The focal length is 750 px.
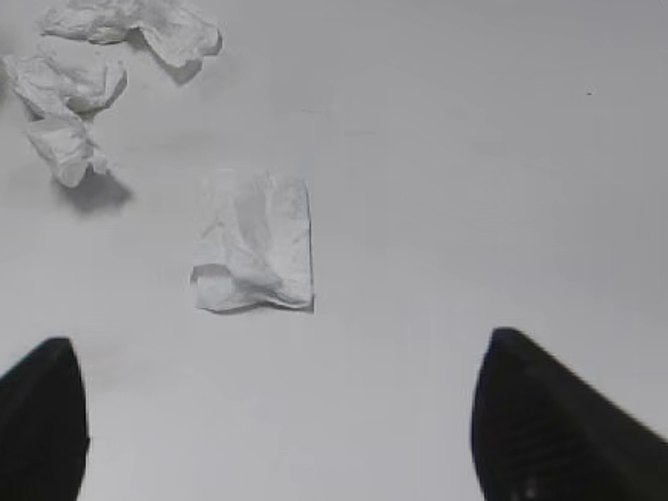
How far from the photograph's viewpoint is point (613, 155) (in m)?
0.46

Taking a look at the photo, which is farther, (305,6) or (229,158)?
(305,6)

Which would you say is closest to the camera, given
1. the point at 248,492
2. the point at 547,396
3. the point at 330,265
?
the point at 547,396

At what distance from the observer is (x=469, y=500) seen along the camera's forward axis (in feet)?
1.04

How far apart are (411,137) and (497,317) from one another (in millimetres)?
131

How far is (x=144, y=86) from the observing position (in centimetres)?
45.6

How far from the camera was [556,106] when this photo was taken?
1.586ft

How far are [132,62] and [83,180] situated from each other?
10.5 cm

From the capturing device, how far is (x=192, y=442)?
318 mm

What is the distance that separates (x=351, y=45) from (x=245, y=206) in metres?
0.16

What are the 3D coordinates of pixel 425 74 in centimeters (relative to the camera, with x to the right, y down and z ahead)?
(5.9, -11.5, 49.1)

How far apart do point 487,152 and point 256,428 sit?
22.2cm

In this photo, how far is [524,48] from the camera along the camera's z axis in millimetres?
518

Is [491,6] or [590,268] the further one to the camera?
[491,6]

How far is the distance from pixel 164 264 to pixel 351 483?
0.463ft

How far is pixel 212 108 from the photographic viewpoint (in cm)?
44.9

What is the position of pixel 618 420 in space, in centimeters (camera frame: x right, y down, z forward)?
(3.4, 2.0, 9.3)

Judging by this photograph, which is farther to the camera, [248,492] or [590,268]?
[590,268]

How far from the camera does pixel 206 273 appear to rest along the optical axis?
372 millimetres

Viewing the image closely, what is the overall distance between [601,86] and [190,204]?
28.2 centimetres

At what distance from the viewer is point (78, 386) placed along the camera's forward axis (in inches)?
4.49

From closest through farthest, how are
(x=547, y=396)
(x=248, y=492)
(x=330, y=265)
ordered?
1. (x=547, y=396)
2. (x=248, y=492)
3. (x=330, y=265)

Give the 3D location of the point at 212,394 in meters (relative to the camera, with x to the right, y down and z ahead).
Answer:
(-0.054, 0.064, 0.333)
